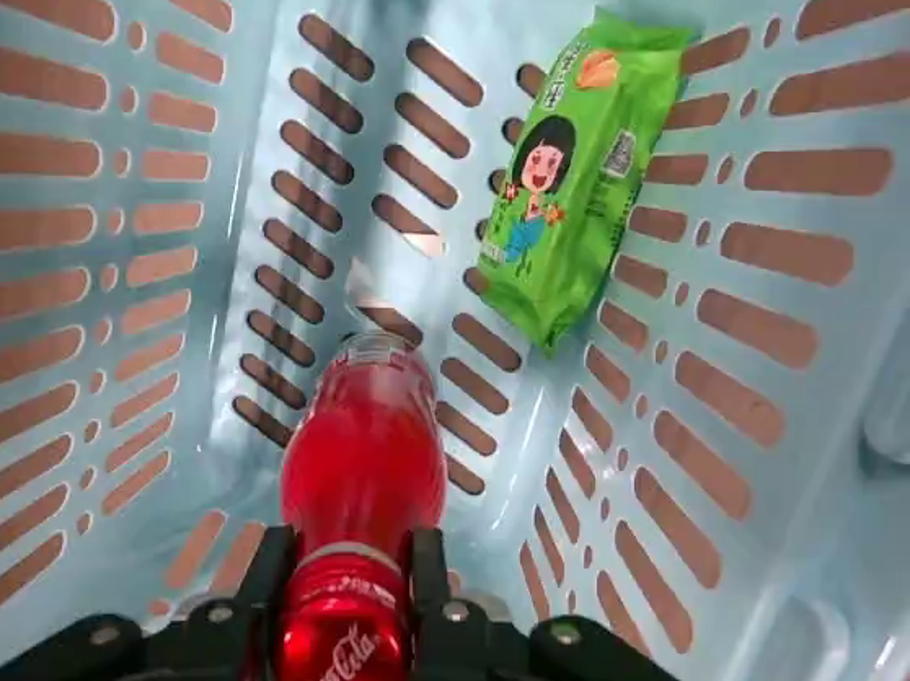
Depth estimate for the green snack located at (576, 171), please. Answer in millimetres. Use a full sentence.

The green snack located at (576, 171) sits 224 millimetres from the camera.

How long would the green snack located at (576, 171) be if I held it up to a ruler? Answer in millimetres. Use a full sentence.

In real life, the green snack located at (576, 171) is about 119 millimetres long.

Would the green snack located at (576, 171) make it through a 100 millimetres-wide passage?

yes

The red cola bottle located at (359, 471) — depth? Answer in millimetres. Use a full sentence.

The distance between the lens and the red cola bottle located at (359, 471) is 159 millimetres.

